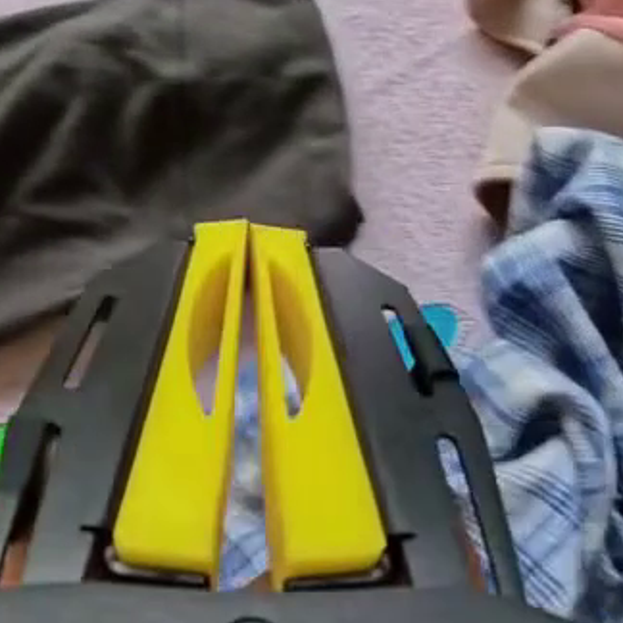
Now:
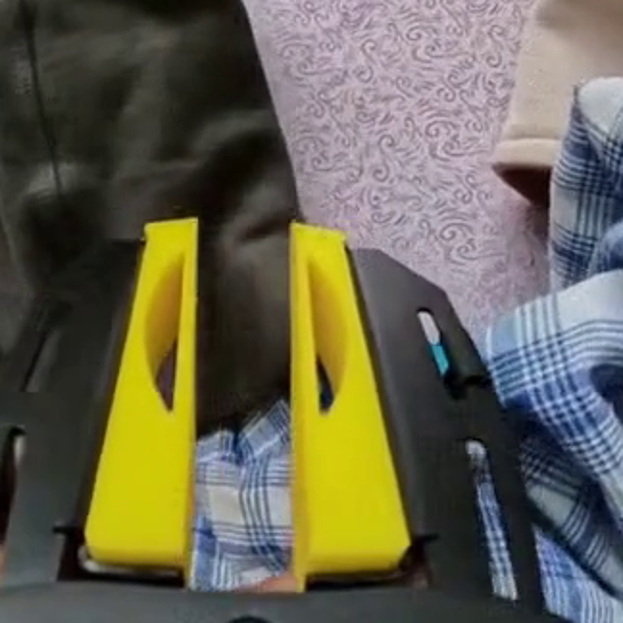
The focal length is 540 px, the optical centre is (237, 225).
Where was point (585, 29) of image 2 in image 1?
[533, 111]
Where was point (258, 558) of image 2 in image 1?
hidden
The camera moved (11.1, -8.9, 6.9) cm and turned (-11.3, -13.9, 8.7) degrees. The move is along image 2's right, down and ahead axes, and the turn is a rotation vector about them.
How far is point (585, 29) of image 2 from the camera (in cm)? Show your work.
In image 1: (533, 111)
Lens distortion: too large to triangulate
Depth ≈ 16.5 cm
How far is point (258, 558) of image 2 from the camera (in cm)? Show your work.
In image 1: hidden, so can't triangulate
Depth ≈ 18.3 cm
